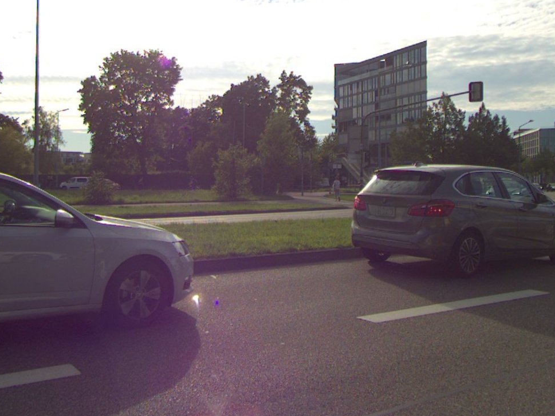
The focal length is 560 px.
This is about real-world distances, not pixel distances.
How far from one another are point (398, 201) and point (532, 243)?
263 cm

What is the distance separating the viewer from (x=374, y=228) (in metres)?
8.65

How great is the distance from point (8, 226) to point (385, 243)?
18.5ft

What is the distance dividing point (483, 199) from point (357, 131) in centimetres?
2683

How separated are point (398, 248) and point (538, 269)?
2.26m

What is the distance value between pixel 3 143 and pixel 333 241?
2930 inches

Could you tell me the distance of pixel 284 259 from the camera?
8.97 meters

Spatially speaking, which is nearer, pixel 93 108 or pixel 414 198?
pixel 414 198

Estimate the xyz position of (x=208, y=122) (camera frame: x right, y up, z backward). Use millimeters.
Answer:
(-9477, 11311, -76620)

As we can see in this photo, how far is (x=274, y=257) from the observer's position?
906 centimetres

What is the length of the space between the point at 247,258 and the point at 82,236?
4.14 metres

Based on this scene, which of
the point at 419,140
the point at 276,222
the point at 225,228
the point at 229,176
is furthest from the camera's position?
the point at 419,140

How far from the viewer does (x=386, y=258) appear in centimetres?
956

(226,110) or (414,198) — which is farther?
(226,110)

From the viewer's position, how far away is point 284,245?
940cm

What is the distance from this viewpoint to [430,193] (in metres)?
8.28

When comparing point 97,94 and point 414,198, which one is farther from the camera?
point 97,94

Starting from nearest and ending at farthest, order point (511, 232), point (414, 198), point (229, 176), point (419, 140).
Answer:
point (414, 198) < point (511, 232) < point (229, 176) < point (419, 140)

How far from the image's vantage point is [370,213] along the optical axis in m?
8.68

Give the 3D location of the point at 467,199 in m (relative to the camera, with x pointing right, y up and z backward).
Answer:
(2.67, 0.13, -8.60)

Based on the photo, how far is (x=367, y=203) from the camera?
8621 mm

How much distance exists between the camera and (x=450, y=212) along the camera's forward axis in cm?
834

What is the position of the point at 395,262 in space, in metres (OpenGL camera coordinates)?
(1.79, -0.80, -9.25)
